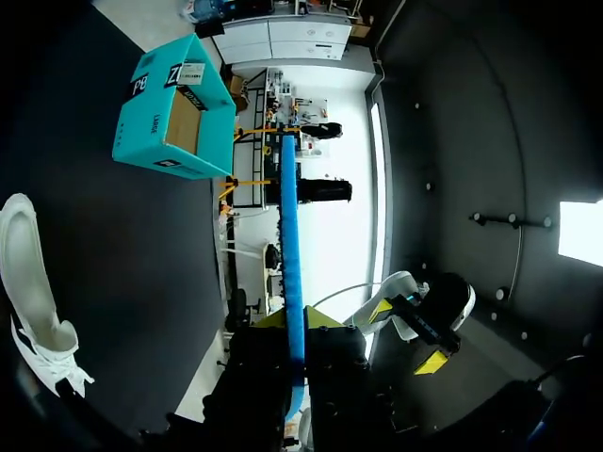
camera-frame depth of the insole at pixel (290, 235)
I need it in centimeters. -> 7.9 centimeters
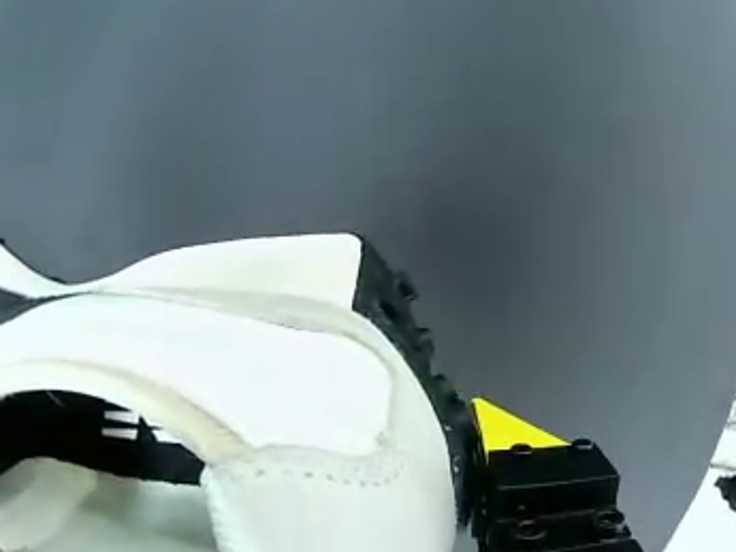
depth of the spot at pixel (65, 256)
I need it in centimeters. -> 38.4 centimeters
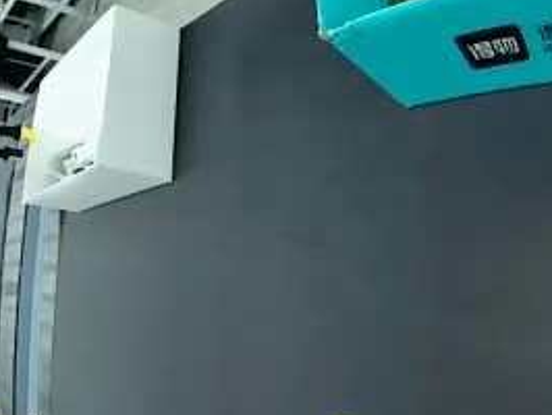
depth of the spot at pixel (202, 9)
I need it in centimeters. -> 214.6 centimeters
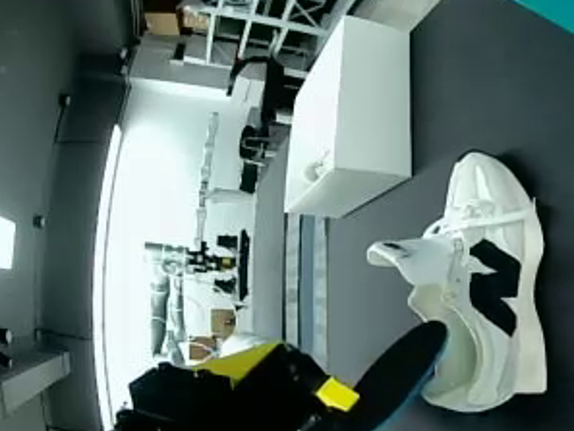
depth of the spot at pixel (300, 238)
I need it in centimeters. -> 147.2 centimeters
